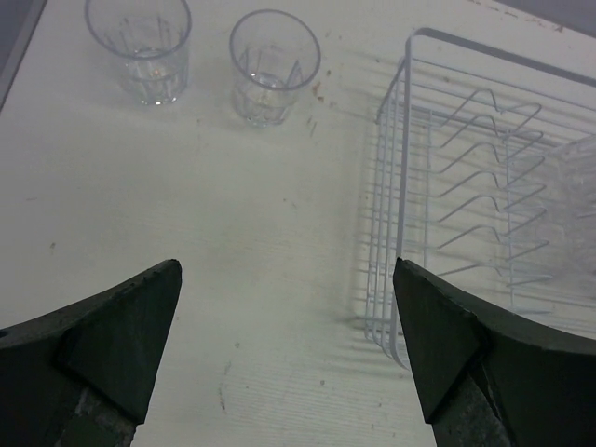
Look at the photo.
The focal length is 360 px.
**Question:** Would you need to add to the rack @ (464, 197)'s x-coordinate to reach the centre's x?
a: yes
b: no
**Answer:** b

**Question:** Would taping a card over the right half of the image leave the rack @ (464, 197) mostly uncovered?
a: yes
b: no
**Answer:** b

